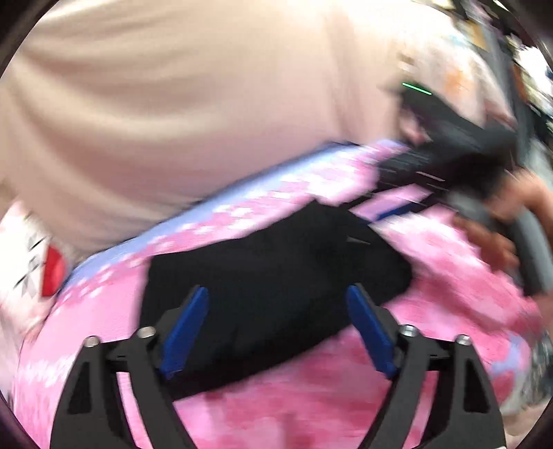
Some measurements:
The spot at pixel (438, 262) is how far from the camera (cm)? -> 20.7 centimetres from the camera.
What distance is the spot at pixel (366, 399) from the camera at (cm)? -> Around 12.0 centimetres.
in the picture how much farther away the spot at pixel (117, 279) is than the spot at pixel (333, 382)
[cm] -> Looks like 22.9 centimetres.
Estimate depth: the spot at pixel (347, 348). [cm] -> Depth: 16.7 centimetres.
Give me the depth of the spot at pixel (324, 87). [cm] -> Somewhere near 47.2 centimetres.
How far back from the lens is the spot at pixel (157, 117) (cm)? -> Estimated at 35.1 centimetres.
